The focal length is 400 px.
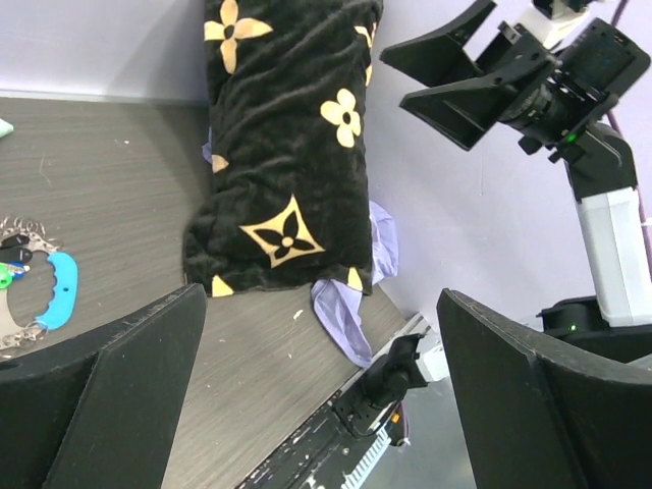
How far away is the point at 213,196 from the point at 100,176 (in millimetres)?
188

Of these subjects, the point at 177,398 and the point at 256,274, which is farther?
the point at 256,274

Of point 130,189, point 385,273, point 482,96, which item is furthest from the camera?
point 385,273

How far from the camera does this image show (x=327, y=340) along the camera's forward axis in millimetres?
762

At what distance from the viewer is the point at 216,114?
742 mm

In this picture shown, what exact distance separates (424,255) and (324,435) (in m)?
0.491

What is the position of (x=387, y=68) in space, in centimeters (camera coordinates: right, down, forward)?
(13.9, -40.2, 90.1)

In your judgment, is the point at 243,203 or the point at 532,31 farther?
the point at 243,203

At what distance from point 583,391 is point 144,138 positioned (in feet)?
2.810

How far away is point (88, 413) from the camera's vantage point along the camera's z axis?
0.248ft

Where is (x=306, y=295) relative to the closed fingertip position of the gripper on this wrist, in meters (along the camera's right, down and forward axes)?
(-0.038, 0.082, 0.649)

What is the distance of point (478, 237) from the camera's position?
34.48 inches

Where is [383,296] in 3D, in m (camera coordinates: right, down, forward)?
(0.137, 0.121, 0.956)

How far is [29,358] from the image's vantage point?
0.077 m

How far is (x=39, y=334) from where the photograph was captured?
480mm

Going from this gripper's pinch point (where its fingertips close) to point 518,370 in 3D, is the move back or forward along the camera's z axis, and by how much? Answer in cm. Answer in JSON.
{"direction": "back", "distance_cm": 6.2}

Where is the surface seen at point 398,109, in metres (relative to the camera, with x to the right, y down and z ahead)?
(0.166, -0.312, 0.909)

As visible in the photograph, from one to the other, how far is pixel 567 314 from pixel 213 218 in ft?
1.886

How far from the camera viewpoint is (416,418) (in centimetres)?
78.2

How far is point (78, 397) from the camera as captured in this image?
73mm

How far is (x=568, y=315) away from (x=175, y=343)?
1.852ft

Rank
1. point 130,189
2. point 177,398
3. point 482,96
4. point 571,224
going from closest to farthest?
1. point 177,398
2. point 482,96
3. point 130,189
4. point 571,224

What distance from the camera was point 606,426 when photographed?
60mm

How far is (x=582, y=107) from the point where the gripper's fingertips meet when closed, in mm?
400

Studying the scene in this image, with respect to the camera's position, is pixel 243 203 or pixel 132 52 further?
pixel 132 52

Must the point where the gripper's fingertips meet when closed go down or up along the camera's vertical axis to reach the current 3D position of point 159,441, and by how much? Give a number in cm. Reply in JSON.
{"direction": "down", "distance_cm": 3.7}

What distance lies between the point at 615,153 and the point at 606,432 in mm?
462
